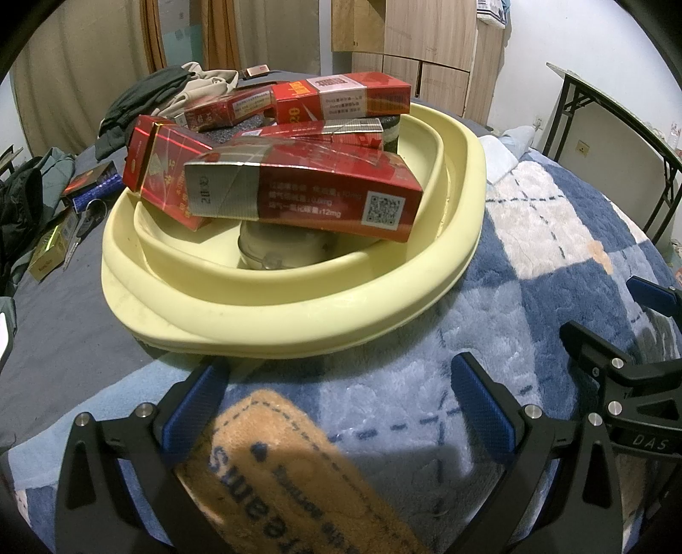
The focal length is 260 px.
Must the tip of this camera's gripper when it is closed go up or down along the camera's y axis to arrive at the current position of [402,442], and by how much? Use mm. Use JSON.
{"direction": "down", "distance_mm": 26}

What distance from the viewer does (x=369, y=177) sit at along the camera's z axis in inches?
3.01

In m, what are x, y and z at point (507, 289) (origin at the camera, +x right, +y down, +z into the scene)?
(0.089, 0.005, 0.115)

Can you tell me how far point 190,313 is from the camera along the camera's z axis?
0.079m

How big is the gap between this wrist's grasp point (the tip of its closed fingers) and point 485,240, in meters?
0.103

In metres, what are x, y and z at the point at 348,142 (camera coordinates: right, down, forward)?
(0.005, -0.066, 0.113)

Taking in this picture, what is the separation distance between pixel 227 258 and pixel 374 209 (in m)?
0.098

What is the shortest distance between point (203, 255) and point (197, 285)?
0.047m

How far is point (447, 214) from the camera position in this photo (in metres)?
0.129

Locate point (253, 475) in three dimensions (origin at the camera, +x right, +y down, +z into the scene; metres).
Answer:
(-0.031, 0.072, 0.072)

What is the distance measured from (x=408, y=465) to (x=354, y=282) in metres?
0.073

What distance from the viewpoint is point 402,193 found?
78mm

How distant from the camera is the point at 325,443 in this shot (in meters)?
0.081

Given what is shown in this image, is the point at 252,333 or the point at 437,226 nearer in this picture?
the point at 252,333

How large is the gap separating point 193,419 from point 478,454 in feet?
0.350

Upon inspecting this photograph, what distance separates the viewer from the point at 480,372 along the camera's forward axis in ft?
0.268

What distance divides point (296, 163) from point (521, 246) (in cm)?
13.7

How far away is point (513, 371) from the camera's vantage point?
9.2 centimetres

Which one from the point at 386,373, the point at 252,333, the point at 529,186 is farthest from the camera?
the point at 529,186

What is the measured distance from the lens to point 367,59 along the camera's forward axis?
143.3 cm

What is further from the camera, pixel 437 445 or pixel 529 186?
pixel 529 186

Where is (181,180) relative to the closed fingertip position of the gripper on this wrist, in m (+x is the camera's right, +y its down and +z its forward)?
(-0.095, -0.095, 0.001)

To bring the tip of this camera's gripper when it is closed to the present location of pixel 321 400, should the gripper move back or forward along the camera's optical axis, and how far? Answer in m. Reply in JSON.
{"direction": "back", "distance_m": 0.039}

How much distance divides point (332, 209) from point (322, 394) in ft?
0.222

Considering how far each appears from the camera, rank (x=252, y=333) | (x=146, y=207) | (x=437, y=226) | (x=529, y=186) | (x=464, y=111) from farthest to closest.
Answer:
(x=464, y=111), (x=529, y=186), (x=146, y=207), (x=437, y=226), (x=252, y=333)

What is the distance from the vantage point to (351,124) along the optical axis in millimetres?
117

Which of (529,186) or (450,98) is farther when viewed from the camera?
(450,98)
